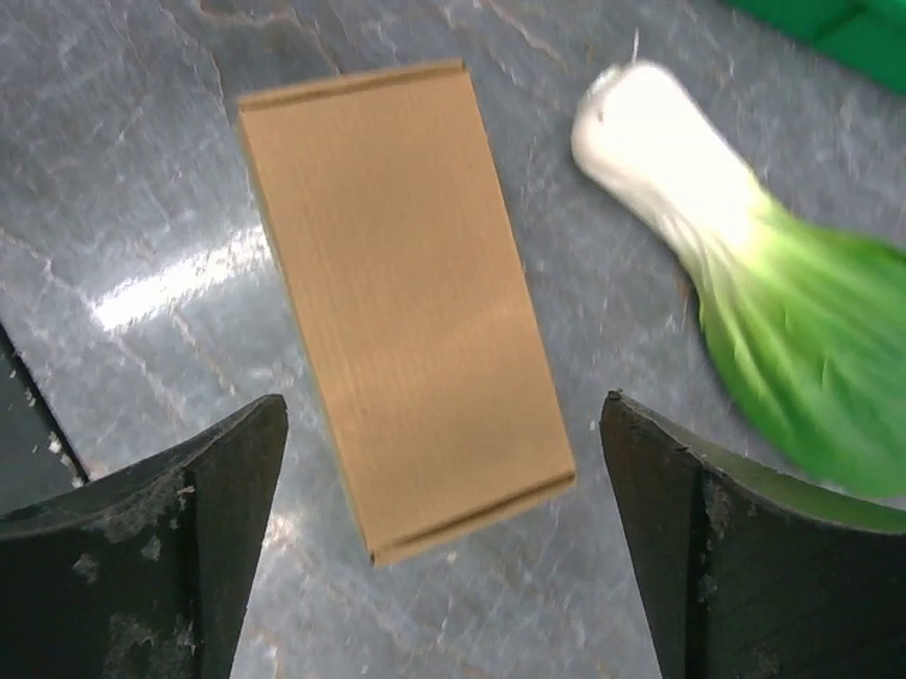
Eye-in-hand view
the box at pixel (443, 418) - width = 89 millimeters.
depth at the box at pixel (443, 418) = 216 millimeters.
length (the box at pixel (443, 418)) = 180 millimeters.
